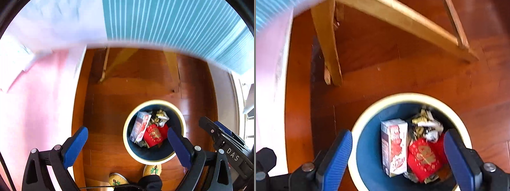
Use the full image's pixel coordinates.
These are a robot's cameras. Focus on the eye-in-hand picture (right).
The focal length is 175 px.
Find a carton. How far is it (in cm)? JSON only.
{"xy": [394, 147], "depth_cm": 39.5}
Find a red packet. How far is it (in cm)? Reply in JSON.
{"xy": [424, 159], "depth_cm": 39.0}
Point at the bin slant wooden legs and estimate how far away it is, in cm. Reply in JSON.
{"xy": [398, 14], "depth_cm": 30.2}
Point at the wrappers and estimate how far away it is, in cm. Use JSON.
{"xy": [426, 120], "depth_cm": 38.1}
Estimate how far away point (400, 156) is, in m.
0.41
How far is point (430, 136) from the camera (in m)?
0.39
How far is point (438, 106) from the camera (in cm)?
31.7
